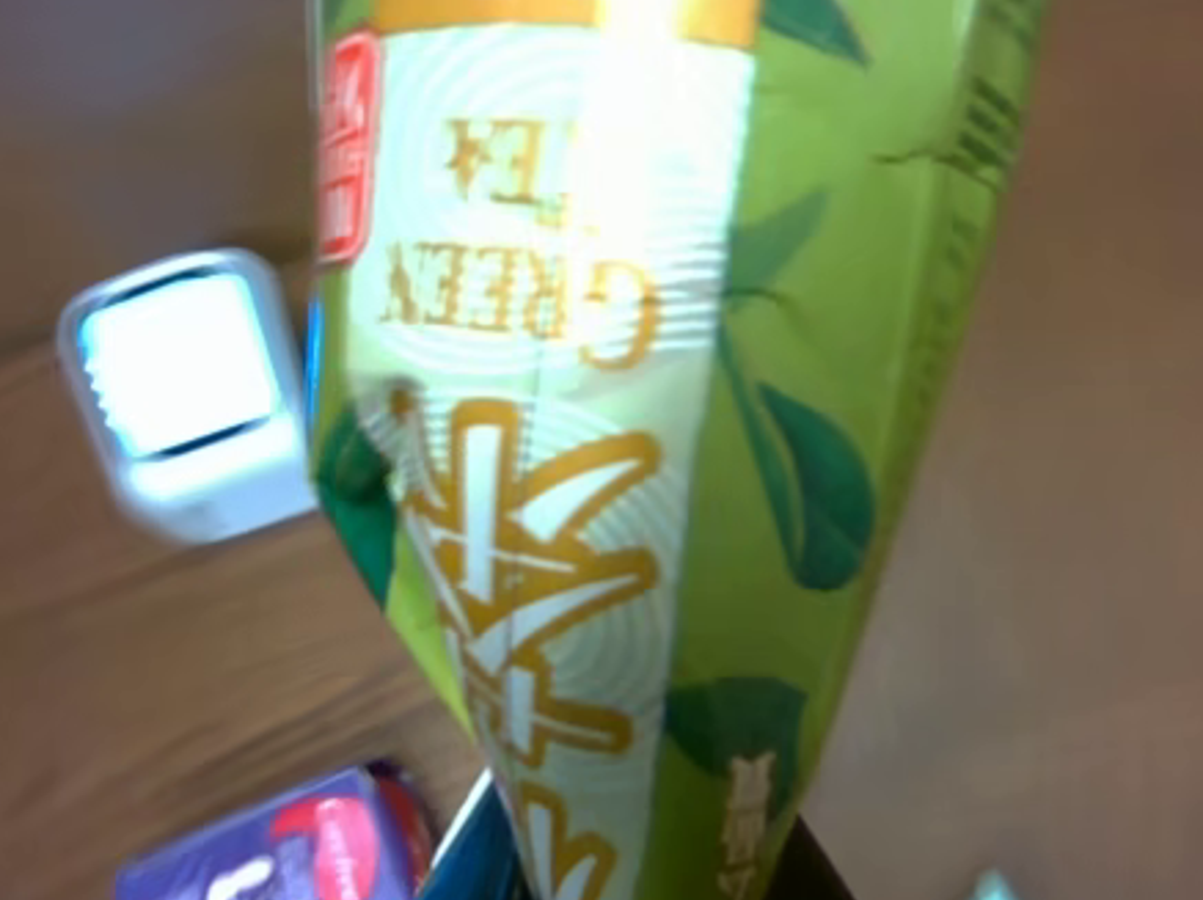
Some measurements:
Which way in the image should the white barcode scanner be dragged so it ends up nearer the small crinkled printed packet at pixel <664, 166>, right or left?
Right
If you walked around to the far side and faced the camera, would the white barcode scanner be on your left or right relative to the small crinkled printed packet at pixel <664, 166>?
Right
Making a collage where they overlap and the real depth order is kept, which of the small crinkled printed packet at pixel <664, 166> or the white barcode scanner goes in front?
The small crinkled printed packet
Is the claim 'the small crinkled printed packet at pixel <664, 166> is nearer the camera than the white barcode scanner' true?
Yes
